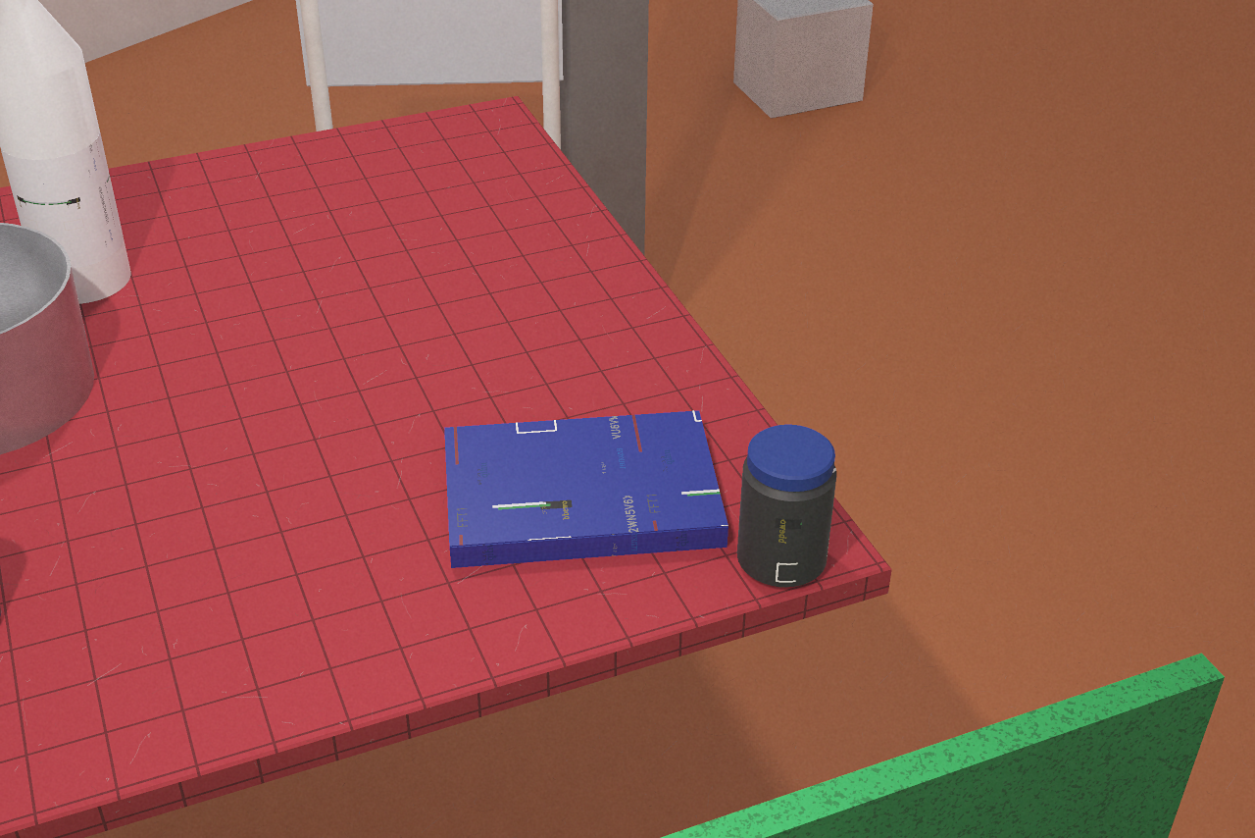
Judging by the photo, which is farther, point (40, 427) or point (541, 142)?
point (541, 142)

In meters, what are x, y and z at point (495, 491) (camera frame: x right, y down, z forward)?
(-0.105, 0.058, 1.254)

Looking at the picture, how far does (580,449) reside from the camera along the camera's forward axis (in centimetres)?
129.6

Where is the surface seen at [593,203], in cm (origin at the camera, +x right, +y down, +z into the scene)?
(-3.6, -22.7, 165.6)

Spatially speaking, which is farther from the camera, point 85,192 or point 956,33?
point 956,33

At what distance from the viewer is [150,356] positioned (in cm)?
143.3

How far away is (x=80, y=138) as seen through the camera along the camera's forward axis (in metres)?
1.414

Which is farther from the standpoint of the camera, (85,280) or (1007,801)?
(85,280)

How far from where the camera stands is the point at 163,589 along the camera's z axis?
1.195 metres

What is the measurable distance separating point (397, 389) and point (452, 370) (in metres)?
0.054

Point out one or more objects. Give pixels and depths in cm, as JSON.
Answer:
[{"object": "book", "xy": [581, 489], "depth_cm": 125.7}]

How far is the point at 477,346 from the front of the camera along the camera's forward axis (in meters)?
1.449

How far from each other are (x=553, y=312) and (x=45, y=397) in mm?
462

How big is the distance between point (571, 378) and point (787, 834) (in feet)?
2.207

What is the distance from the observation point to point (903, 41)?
4187 millimetres

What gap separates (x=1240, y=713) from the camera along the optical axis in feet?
7.673

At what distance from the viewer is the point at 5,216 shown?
162.6 cm

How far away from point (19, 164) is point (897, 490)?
170.9 centimetres
